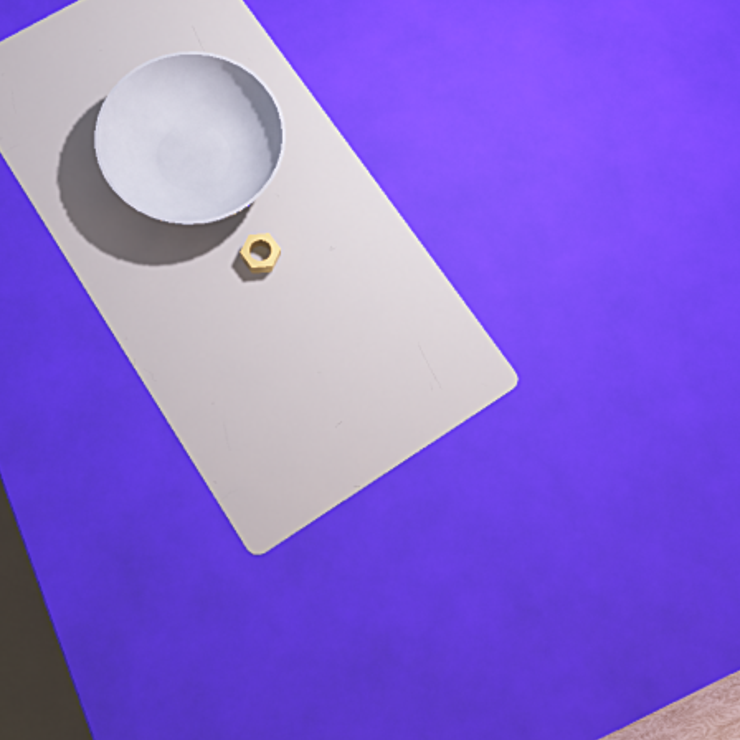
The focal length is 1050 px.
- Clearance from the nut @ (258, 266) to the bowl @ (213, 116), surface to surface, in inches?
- About 1.0 inches.
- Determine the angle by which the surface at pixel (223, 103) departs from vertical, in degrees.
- About 53°.
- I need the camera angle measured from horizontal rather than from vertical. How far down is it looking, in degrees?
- About 75°.
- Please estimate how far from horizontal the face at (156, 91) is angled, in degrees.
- About 47°.
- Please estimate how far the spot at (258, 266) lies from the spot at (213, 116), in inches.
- About 6.5 inches.
